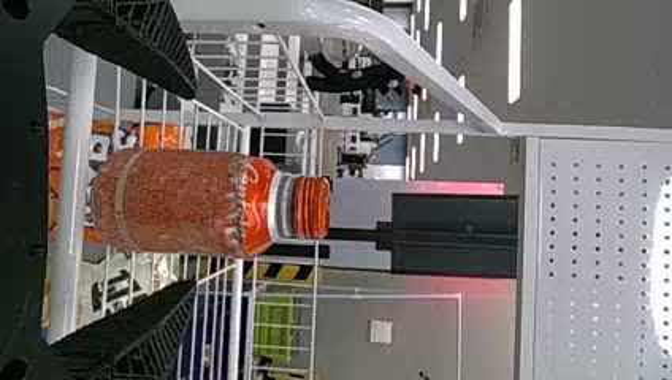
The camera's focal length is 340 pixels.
Input: What's the end-to-end length of the orange bottle?
(A) 130 mm
(B) 61 mm
Output: (A)
Input: Does the orange bottle have a width larger than 75 mm?
(A) No
(B) Yes
Output: (A)
Input: How much distance separates the camera from the orange bottle?
(A) 180 mm
(B) 93 mm
(C) 348 mm
Output: (A)
